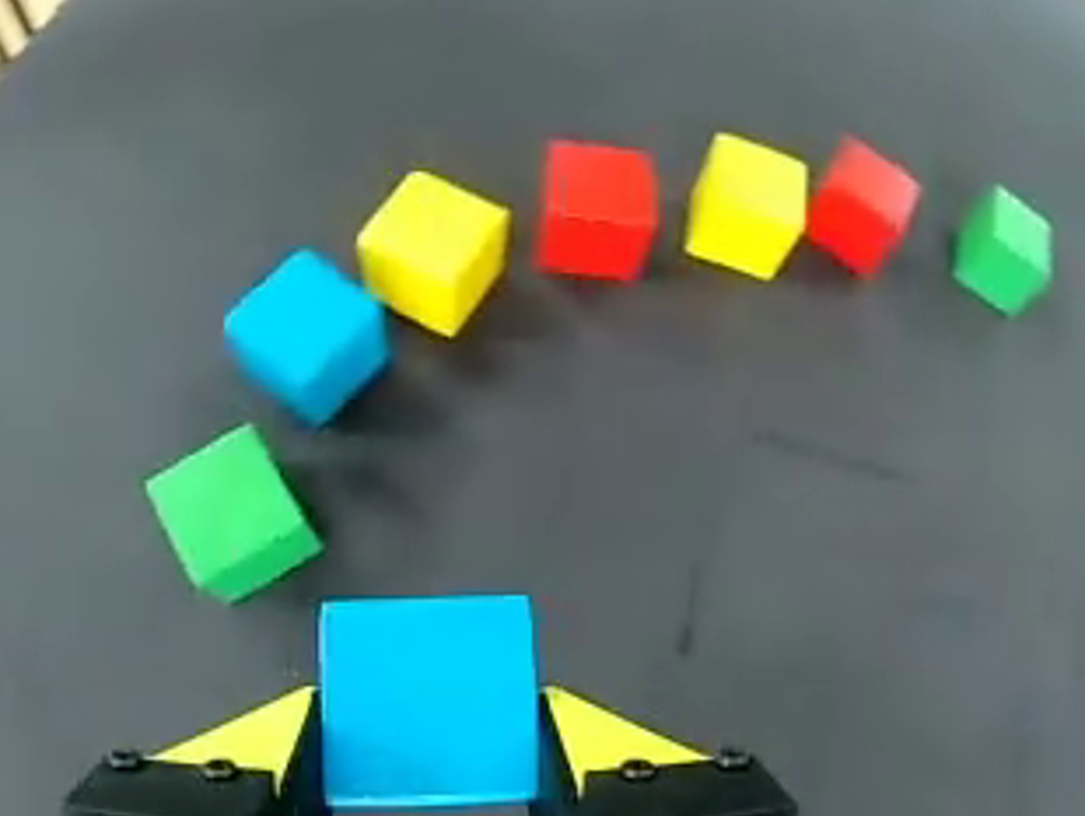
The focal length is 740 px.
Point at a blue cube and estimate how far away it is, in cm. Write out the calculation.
Position in the image: (421, 681)
Endpoints: (320, 705), (537, 699)
Span in pixels = √((537 − 320)² + (705 − 699)²) = 217 px
True span ≈ 3.1 cm
Distance from the camera = focal length × true span / span in pixels = 740 × 3.1 / 217 = 10.6 cm
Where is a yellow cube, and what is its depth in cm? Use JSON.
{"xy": [750, 201], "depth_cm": 20.5}
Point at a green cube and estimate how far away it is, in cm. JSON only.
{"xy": [236, 527], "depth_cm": 16.5}
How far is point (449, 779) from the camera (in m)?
0.09
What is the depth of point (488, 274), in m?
0.22
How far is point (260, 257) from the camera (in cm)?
22.8
